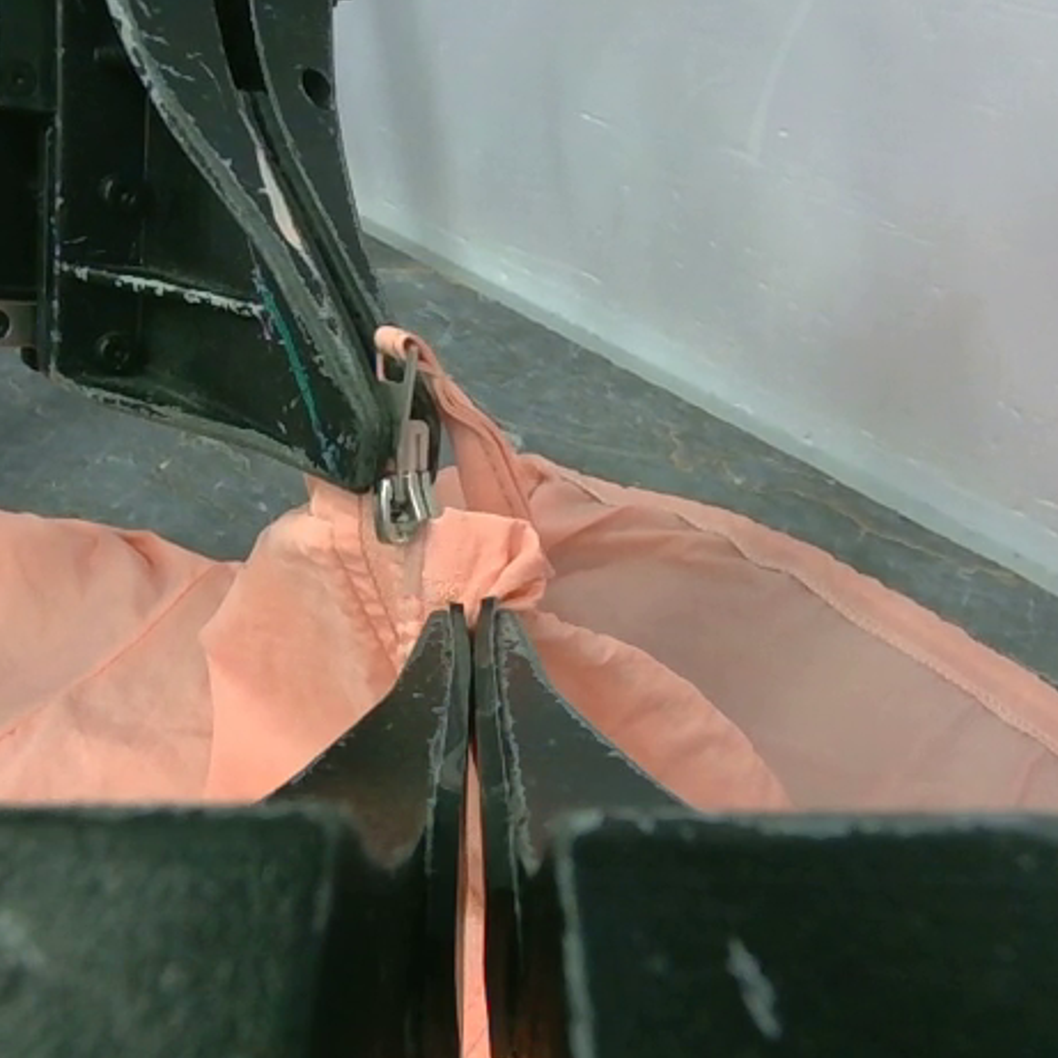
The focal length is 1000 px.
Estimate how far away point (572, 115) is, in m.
0.491
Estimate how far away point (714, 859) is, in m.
0.033
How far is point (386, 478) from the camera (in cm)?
16.2
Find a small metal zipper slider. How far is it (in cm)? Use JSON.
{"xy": [407, 501], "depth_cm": 16.4}
